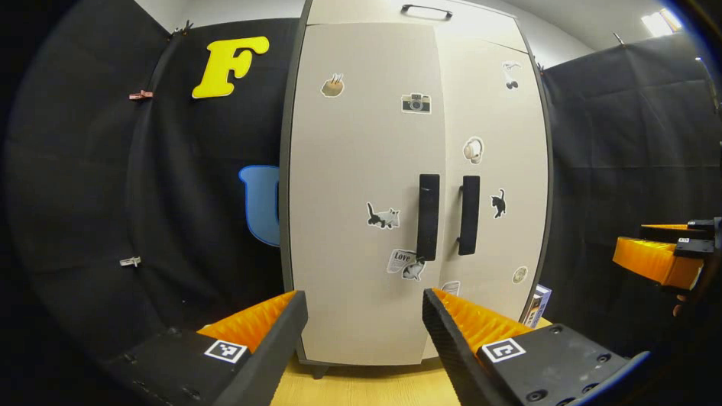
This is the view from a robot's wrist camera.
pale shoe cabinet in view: Yes
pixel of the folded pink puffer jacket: Not in the image
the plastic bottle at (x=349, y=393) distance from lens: No plastic bottle in this image
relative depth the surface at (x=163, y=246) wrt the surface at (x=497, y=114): 311 mm
